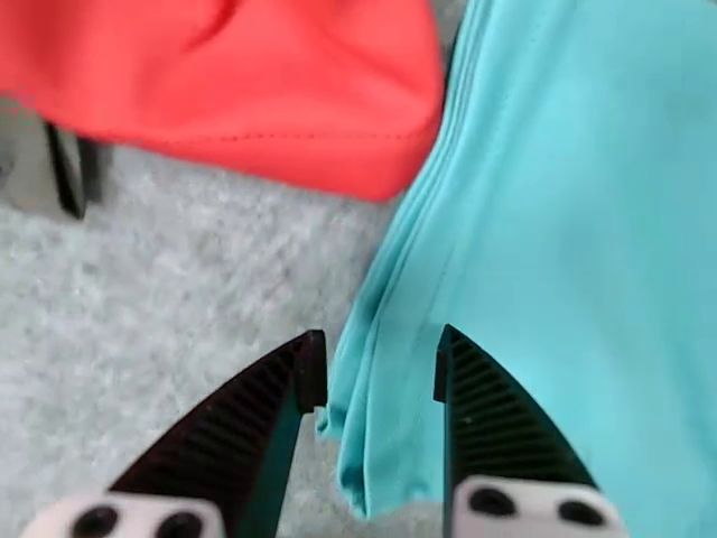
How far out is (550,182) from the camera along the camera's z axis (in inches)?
4.98

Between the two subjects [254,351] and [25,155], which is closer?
[25,155]

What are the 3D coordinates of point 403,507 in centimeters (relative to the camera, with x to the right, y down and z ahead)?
(2.1, 8.8, 18.4)

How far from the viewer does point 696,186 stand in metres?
0.127

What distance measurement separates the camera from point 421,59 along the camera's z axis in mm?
98

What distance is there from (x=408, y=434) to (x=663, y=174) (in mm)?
100

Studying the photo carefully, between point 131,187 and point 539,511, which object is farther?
point 131,187

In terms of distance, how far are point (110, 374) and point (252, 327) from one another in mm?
50

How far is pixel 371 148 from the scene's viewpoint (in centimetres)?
10.6

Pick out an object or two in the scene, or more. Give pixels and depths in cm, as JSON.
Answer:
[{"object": "teal shirt", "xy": [561, 225], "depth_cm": 13.2}, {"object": "red shirt", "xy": [225, 77], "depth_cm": 10.0}]

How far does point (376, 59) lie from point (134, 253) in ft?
0.275

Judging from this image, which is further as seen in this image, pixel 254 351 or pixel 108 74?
pixel 254 351

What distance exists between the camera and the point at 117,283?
0.471ft

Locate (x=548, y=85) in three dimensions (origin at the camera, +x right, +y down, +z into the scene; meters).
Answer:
(0.046, -0.040, 0.115)

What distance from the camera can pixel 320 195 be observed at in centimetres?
12.9

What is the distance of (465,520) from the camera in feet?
0.234

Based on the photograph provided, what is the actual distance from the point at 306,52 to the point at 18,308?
0.115m

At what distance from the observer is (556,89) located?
116mm
